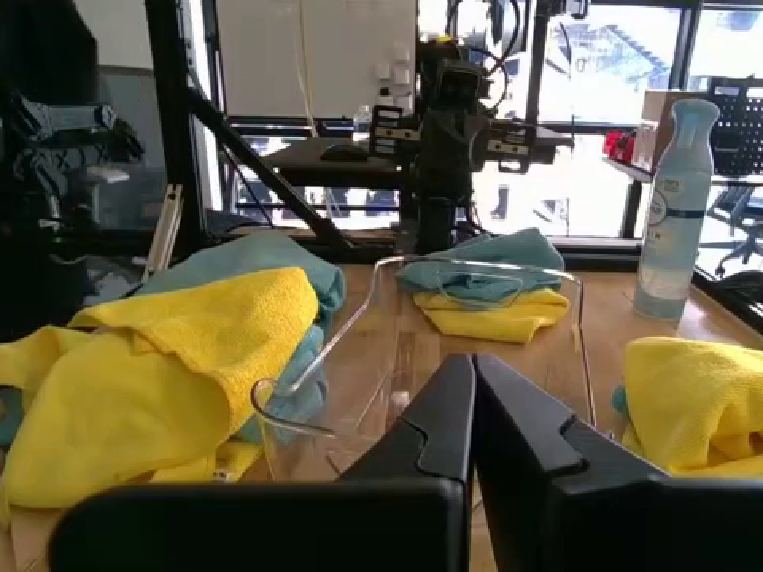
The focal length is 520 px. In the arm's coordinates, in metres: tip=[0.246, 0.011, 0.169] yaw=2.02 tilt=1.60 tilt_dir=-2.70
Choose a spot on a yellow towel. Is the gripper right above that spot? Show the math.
Yellow towel: at (507, 323)
Going straight down, the gripper lands: below the image
Gap right in the image ≈ 0.083 m
Gap up in the image ≈ 0.398 m
Image right, in the arm's axes = (cos(yaw), sin(yaw)) = (cos(2.02), sin(2.02)) = (-0.434, 0.901)
Image up, in the arm's axes = (-sin(yaw), cos(yaw)) = (-0.901, -0.434)
Move = gap right × image right + gap up × image up = 0.083 × (-0.434, 0.901) + 0.398 × (-0.901, -0.434) = (-0.395, -0.098) m
Goal = tip + move = (0.246, 0.011) + (-0.395, -0.098) = (-0.149, -0.087) m
Distance to move = √((-0.395)² + (-0.098)²) = 0.407 m
Lined up (within 0.02 m)? 0.407 ≥ 0.02, so no
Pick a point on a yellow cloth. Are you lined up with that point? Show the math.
Yellow cloth: at (744, 412)
Going straight down, the gripper lands: below the image
Gap right in the image ≈ 0.183 m
Gap up in the image ≈ 0.163 m
Image right, in the arm's axes = (cos(yaw), sin(yaw)) = (cos(2.02), sin(2.02)) = (-0.434, 0.901)
Image up, in the arm's axes = (-sin(yaw), cos(yaw)) = (-0.901, -0.434)
Move = gap right × image right + gap up × image up = 0.183 × (-0.434, 0.901) + 0.163 × (-0.901, -0.434) = (-0.226, 0.094) m
Goal = tip + move = (0.246, 0.011) + (-0.226, 0.094) = (0.020, 0.105) m
Distance to move = √((-0.226)² + 0.094²) = 0.245 m
Lined up (within 0.02 m)? 0.245 ≥ 0.02, so no
